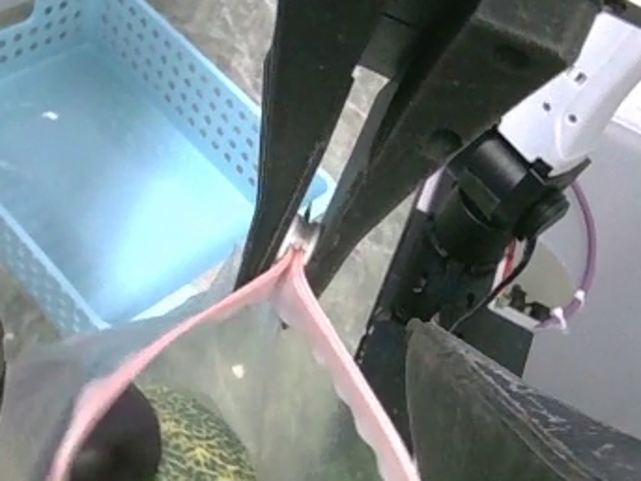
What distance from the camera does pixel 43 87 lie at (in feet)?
2.166

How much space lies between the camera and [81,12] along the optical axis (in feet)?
2.196

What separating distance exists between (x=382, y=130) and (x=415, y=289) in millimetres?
463

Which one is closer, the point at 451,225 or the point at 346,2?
the point at 346,2

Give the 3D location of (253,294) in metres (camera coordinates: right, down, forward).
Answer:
(-0.019, 0.015, 0.224)

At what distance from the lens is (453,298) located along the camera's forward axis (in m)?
0.653

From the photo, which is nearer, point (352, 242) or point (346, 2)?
point (346, 2)

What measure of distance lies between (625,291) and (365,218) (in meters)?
0.583

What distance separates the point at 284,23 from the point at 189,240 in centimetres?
46.1

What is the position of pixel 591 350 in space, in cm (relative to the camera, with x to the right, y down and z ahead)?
(21.8, 9.0, 68.0)

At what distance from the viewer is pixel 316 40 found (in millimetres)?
172

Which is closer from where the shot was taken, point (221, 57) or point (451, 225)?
point (451, 225)

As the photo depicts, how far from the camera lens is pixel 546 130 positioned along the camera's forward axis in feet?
1.759

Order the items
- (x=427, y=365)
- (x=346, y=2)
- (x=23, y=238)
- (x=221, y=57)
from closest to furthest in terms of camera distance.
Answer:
(x=427, y=365) < (x=346, y=2) < (x=23, y=238) < (x=221, y=57)

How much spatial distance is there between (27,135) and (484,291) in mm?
387

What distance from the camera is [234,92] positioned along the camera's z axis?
61.2 centimetres

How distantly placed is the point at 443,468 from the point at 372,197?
8.9 cm

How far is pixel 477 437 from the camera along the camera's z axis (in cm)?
10.8

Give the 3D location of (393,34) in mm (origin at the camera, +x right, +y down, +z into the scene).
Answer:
(16, -48, 190)

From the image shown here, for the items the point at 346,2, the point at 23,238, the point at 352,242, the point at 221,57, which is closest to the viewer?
the point at 346,2

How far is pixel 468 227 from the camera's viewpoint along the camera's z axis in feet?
2.076

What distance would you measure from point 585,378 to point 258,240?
0.510m

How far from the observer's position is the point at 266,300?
0.232m
